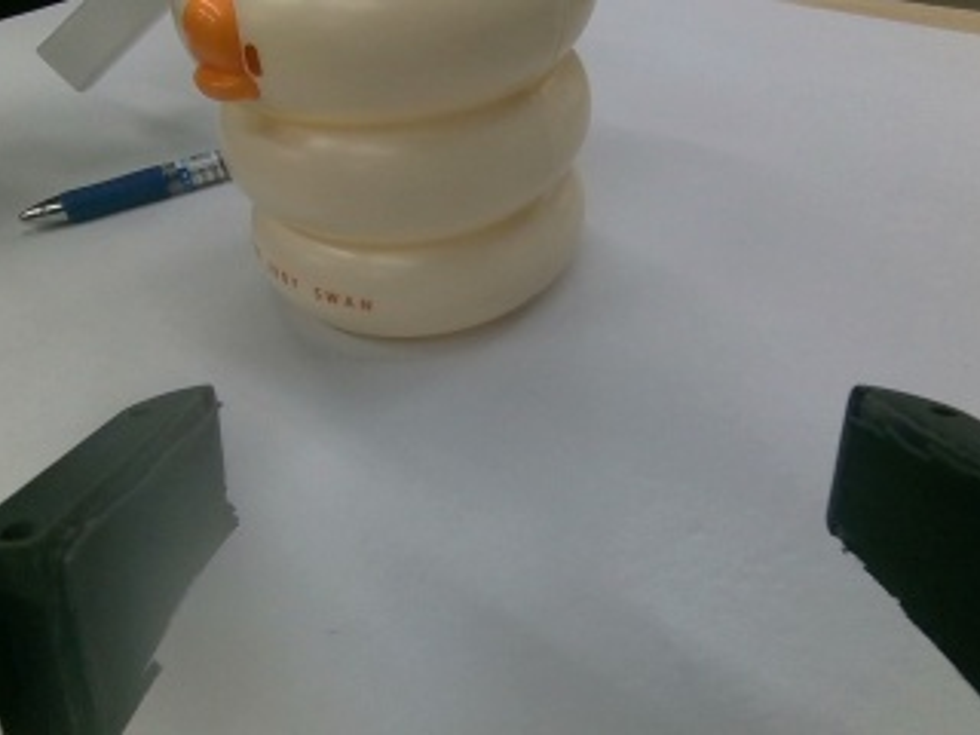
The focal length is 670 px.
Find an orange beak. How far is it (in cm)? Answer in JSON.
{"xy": [218, 47], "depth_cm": 13.4}
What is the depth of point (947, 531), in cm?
7.1
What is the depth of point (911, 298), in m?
0.190
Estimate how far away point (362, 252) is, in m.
0.167
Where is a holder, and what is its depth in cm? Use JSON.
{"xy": [414, 163], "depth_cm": 14.9}
